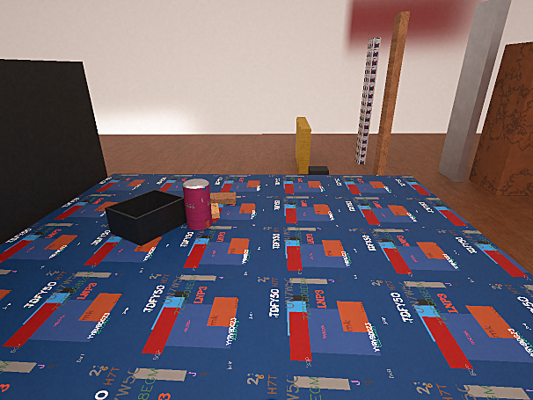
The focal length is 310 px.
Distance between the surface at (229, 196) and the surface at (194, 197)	9 inches
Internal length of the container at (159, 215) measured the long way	6 inches
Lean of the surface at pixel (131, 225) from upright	0°
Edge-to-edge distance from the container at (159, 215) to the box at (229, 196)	5 inches
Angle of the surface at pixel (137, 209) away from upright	0°
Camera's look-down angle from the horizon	22°
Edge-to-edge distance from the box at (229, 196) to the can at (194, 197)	4 inches
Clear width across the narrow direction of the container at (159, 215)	4 inches
